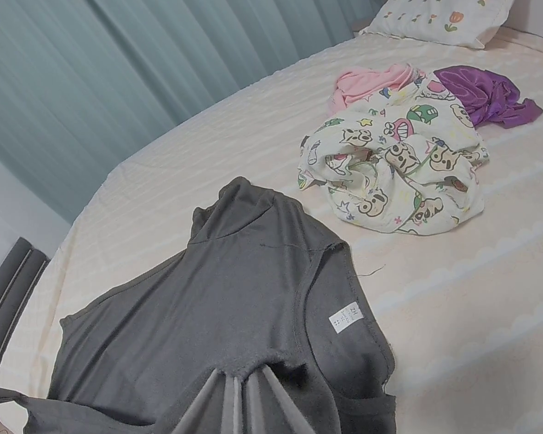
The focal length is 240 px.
Q: How far apart, point to point, are the point at (60, 84) and the point at (79, 157)? (in millimeters) Roughly is fine.
A: 628 mm
Q: Of the two, the point at (102, 115) and the point at (167, 307), which one is farther back?
A: The point at (102, 115)
Q: How far from the point at (167, 307) is the point at (313, 231)? (in millimeters) Roughly is fine.
A: 239 mm
Q: Compute the depth difference, the point at (60, 84) minus the point at (319, 283). (in millimeters) Roughly is fine.
A: 916 mm
Q: What's the depth of the point at (79, 157) in this frame? (in millimeters) Roughly is fine.
A: 1582 mm
Q: Which is the closer of the two, the point at (54, 143) or the point at (313, 231)?
A: The point at (313, 231)
